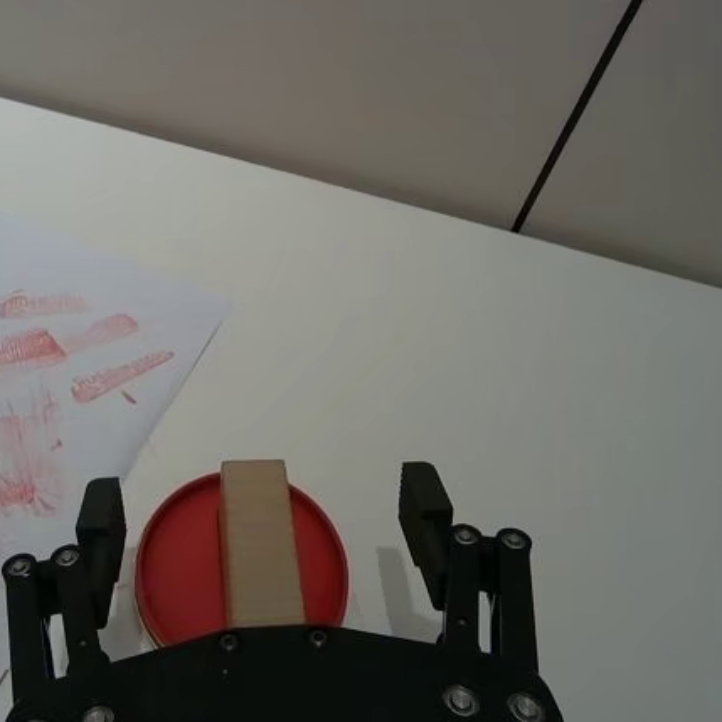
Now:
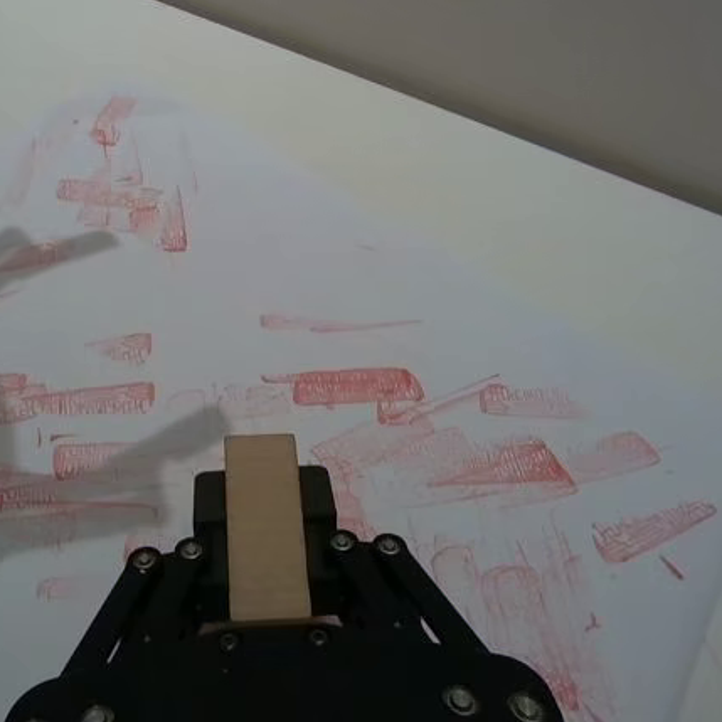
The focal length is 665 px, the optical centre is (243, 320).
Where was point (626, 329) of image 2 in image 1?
[131, 243]
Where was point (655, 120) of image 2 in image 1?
[159, 89]
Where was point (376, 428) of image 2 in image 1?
out of view
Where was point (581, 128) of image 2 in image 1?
[117, 104]
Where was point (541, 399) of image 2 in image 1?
[50, 301]
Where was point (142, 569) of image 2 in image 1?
on the gripper
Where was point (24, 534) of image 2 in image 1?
out of view
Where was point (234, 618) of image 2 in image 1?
on the gripper
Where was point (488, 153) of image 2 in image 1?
[46, 132]
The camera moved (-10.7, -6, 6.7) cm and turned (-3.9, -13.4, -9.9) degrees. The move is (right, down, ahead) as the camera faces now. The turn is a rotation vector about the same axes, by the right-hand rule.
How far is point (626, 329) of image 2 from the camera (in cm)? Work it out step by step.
Match in image 1: (131, 243)
Lens distortion: small
Corrected for the turn = (131, 243) rotated by (3.9, 13.4, 9.9) degrees = (305, 193)
Disparity in x = 305 - 626 = -321 px
Pixels from centre = 305 - 243 = 62 px
Depth = (focal length * move right - pixels from centre * move ahead) / disparity = (665 * (-10.7) - 62 * 6.7) / (-321) = (-7115.5 - 415.4) / (-321) = -7530.9 / (-321) = 23.5 cm
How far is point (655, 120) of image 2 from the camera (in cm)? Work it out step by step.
Match in image 1: (159, 89)
Lens distortion: small
Corrected for the turn = (159, 89) rotated by (3.9, 13.4, 9.9) degrees = (361, 38)
Disparity in x = 361 - 655 = -294 px
Pixels from centre = 361 - 243 = 118 px
Depth = (focal length * move right - pixels from centre * move ahead) / disparity = (665 * (-10.7) - 118 * 6.7) / (-294) = (-7115.5 - 790.6) / (-294) = -7906.1 / (-294) = 26.9 cm
